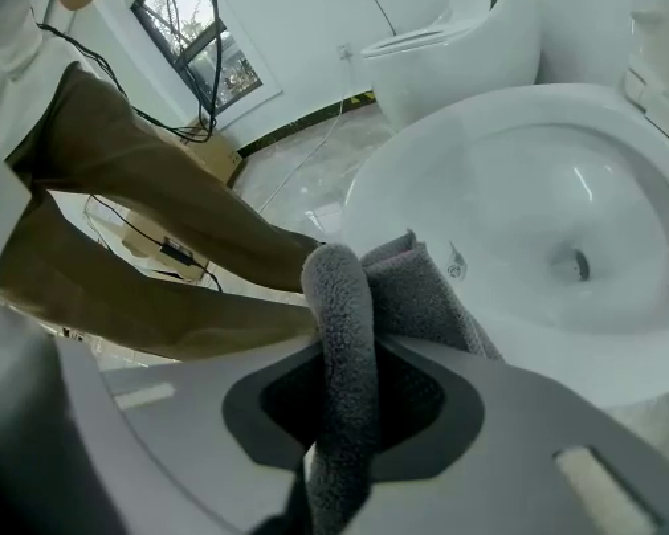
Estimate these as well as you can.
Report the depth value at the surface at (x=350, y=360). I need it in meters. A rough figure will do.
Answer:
0.09 meters.
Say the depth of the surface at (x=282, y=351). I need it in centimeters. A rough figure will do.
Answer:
9 centimeters.
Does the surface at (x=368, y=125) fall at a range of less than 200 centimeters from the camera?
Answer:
Yes.
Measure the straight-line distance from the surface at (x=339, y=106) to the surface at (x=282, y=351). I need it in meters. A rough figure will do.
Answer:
1.57 meters.
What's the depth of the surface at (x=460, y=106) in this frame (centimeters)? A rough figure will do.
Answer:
16 centimeters.
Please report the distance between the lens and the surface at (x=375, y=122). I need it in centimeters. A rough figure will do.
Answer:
95 centimeters.
